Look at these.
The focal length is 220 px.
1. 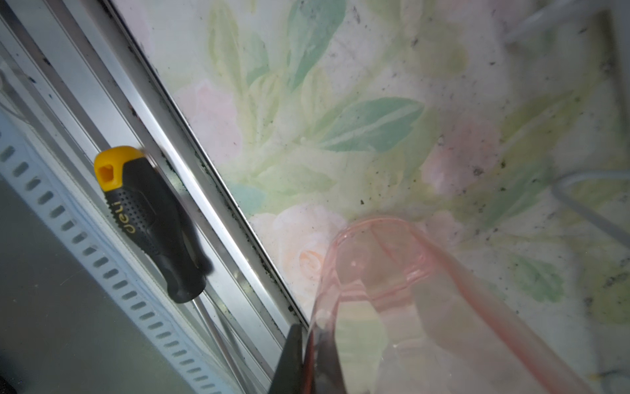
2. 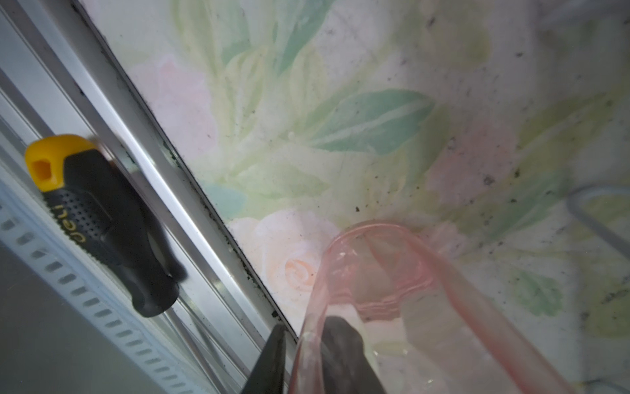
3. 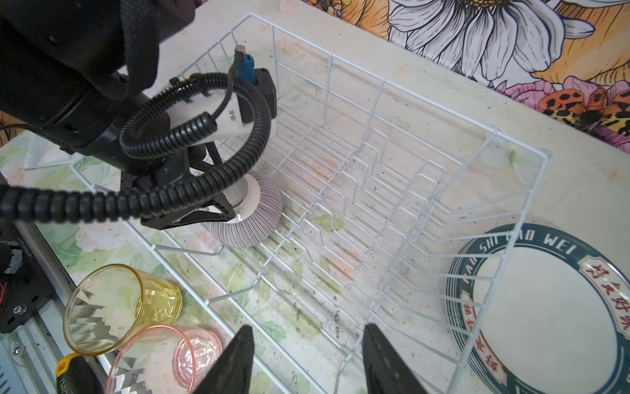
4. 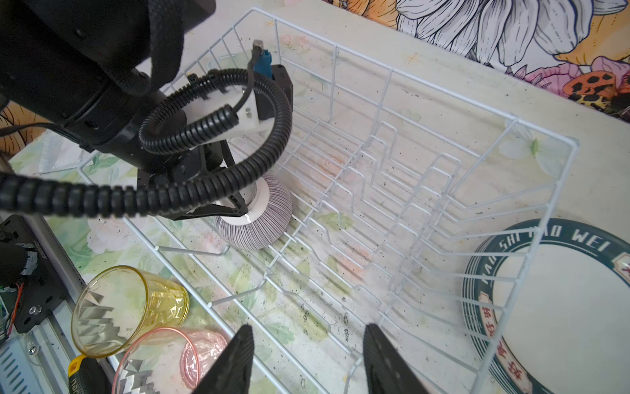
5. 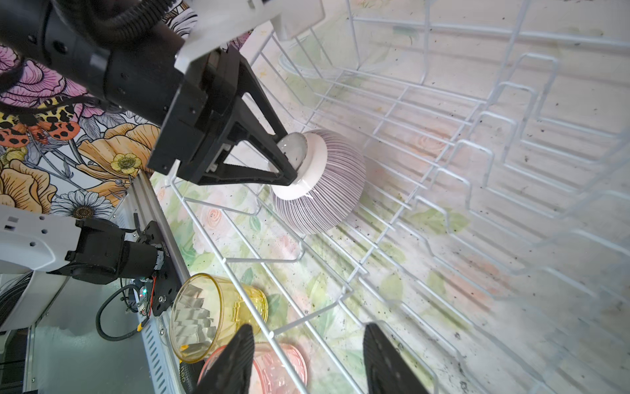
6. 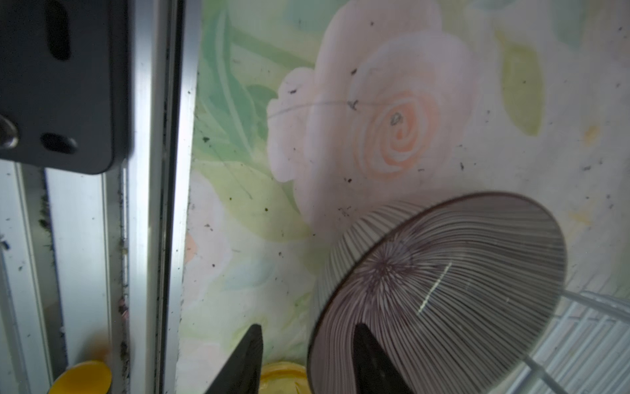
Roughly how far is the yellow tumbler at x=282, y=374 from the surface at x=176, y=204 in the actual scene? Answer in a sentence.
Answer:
In the real scene, the yellow tumbler at x=282, y=374 and the surface at x=176, y=204 are separated by 12.8cm, point to point.
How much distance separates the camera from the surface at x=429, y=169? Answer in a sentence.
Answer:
From the viewpoint of this photo, the surface at x=429, y=169 is 13.0cm away.
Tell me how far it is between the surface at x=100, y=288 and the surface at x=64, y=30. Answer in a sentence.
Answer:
Going straight from the surface at x=100, y=288 to the surface at x=64, y=30 covers 10.7cm.
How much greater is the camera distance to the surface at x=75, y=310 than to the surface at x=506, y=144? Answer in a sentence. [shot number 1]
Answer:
The extra depth of the surface at x=75, y=310 over the surface at x=506, y=144 is 6.6cm.
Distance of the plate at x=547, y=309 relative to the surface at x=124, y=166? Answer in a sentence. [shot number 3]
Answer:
The surface at x=124, y=166 and the plate at x=547, y=309 sit about 46.1cm from each other.
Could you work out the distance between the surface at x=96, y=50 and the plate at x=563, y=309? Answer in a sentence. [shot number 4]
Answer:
The direct distance between the surface at x=96, y=50 and the plate at x=563, y=309 works out to 45.0cm.
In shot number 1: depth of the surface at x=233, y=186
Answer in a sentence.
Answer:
Relative to the camera, the surface at x=233, y=186 sits at a depth of 13.9cm.
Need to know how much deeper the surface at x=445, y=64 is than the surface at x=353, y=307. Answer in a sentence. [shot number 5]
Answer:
The depth gap between the surface at x=353, y=307 and the farther surface at x=445, y=64 is 5.4cm.
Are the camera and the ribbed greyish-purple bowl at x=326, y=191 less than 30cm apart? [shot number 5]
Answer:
yes
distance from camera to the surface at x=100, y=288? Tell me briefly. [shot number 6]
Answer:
Measured from the camera, the surface at x=100, y=288 is 11.0cm away.
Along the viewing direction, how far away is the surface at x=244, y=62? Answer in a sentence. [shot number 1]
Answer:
Along the camera's viewing axis, the surface at x=244, y=62 is 11.7cm out.
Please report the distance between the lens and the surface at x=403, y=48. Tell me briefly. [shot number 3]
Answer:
The surface at x=403, y=48 appears at a camera distance of 52.6cm.
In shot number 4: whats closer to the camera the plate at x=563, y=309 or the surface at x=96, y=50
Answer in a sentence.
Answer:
Between the plate at x=563, y=309 and the surface at x=96, y=50, the lens is nearest to the surface at x=96, y=50.
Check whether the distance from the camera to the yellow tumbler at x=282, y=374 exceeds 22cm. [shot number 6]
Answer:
no
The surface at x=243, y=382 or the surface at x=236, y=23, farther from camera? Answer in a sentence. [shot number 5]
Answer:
Between the surface at x=243, y=382 and the surface at x=236, y=23, the greater distance from the camera belongs to the surface at x=236, y=23.
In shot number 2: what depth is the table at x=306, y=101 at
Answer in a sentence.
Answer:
The distance from the camera to the table at x=306, y=101 is 10.1cm.
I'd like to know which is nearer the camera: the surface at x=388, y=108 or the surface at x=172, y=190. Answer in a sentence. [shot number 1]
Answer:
Measured from the camera, the closer of the surface at x=388, y=108 and the surface at x=172, y=190 is the surface at x=388, y=108.
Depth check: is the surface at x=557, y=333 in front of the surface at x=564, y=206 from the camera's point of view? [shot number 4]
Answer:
yes
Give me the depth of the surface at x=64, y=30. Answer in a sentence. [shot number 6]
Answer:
By my estimate, the surface at x=64, y=30 is 7.7cm from the camera.
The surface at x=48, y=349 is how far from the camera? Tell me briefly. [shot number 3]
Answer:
The surface at x=48, y=349 sits 28.3cm from the camera.
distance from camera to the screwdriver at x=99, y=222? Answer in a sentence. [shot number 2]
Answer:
The camera's distance to the screwdriver at x=99, y=222 comes out to 10.0cm.
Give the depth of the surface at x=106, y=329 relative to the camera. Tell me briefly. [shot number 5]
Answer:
Measured from the camera, the surface at x=106, y=329 is 44.2cm away.
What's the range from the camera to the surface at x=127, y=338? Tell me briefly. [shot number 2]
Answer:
The surface at x=127, y=338 sits 16.6cm from the camera.
